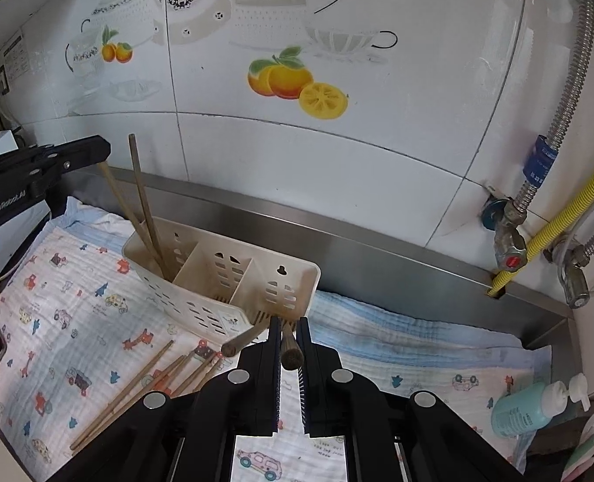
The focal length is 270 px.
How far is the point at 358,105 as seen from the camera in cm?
22.0

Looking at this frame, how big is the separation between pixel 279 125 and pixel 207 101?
87 millimetres

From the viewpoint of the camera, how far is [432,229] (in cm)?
28.7

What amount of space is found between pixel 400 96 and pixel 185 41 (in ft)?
0.72

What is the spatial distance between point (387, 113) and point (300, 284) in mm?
184

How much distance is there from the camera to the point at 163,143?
31.8 centimetres

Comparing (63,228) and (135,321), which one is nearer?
(135,321)

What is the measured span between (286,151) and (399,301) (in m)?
0.25

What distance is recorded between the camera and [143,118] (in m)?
0.29

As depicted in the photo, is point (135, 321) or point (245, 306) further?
point (135, 321)

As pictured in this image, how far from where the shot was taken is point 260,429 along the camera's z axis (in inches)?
2.44

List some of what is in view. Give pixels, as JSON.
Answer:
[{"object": "teal pump bottle", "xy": [522, 410]}, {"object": "cream slotted utensil holder", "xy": [206, 293]}, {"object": "yellow hose", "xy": [578, 211]}]

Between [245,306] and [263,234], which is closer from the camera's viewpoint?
[245,306]

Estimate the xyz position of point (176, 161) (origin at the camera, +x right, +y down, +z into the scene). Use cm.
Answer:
(-16.5, -11.2, 33.6)

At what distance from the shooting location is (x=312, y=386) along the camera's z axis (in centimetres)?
7.5

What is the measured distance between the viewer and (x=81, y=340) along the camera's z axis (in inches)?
11.20

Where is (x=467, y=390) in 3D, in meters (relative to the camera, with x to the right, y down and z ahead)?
(0.249, 0.209, 0.286)

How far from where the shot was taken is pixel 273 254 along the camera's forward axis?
247 millimetres
